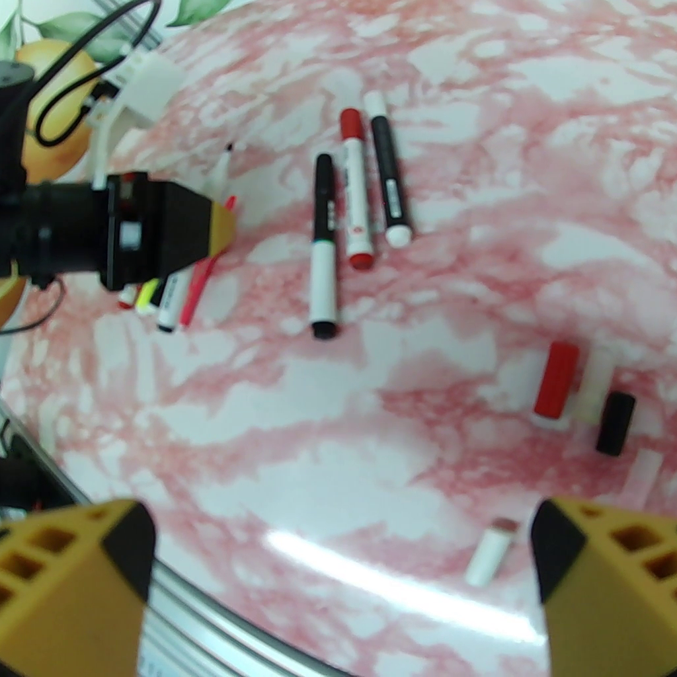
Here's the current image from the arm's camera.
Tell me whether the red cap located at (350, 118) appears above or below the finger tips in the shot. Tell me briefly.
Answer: The red cap located at (350, 118) appears above the finger tips in the shot.
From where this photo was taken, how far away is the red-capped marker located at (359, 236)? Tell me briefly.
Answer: 27.8 cm.
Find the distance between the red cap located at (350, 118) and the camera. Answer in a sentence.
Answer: Its depth is about 32.1 cm.
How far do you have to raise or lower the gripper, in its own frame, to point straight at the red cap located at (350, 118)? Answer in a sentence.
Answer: It's 7.7 cm up.
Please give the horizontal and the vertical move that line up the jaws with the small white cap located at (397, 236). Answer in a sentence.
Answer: Jog 3.1 cm right and 0.6 cm up.
